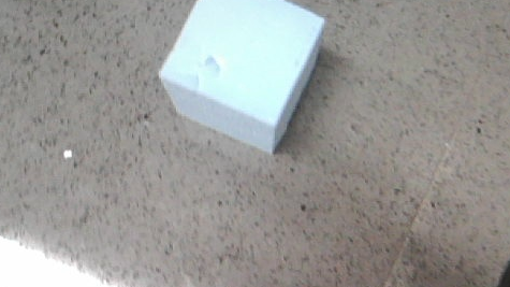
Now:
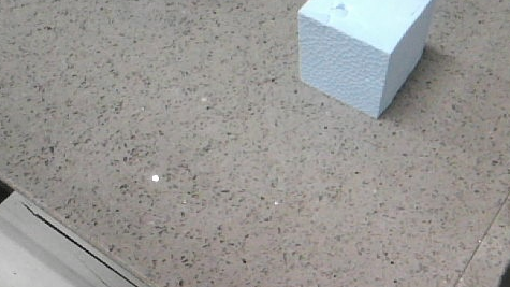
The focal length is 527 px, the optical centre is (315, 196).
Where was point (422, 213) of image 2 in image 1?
[327, 261]
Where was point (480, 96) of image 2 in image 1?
[381, 109]
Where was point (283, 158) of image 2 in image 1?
[174, 218]
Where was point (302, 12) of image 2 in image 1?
[165, 72]
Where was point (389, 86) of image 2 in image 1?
[280, 129]
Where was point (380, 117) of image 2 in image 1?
[276, 151]
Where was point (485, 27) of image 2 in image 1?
[384, 12]
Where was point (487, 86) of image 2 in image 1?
[388, 95]
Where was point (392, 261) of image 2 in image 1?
out of view
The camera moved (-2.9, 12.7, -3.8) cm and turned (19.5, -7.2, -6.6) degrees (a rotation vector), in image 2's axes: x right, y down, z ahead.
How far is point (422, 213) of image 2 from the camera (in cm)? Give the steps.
In image 1: (327, 261)
Lens distortion: small
With the camera's turn undone = (327, 261) rotated by (-19.5, 7.2, 6.6) degrees = (380, 466)
Parallax in y = 466 - 213 = 253 px
Pixels from centre = 466 - 196 = 270 px
Depth = (focal length × move down - pixels from centre × move ahead) / parallax = (527 × 12.7 - 270 × (-3.8)) / 253 = (6692.9 - (-1026)) / 253 = 7718.9 / 253 = 30.5 cm
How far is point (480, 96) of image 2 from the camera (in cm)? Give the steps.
In image 1: (381, 109)
Lens distortion: small
With the camera's turn undone = (381, 109) rotated by (-19.5, 7.2, 6.6) degrees = (450, 303)
Parallax in y = 303 - 96 = 207 px
Pixels from centre = 303 - 196 = 107 px
Depth = (focal length × move down - pixels from centre × move ahead) / parallax = (527 × 12.7 - 107 × (-3.8)) / 207 = (6692.9 - (-406.6)) / 207 = 7099.5 / 207 = 34.3 cm
